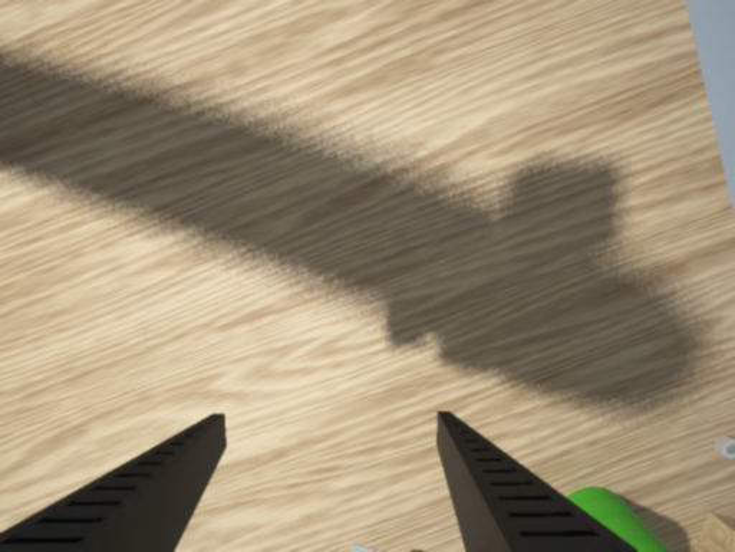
From the TCP, which is closer: the nut located at <725, 446> or the surface at <329, 404>? Answer in a sentence. The hand is nearer to either the nut located at <725, 446> or the surface at <329, 404>, and that one is the surface at <329, 404>.
From the TCP, which is closer: the surface at <651, 489> or the surface at <319, 184>? Answer in a sentence. The hand is nearer to either the surface at <651, 489> or the surface at <319, 184>, and that one is the surface at <319, 184>.
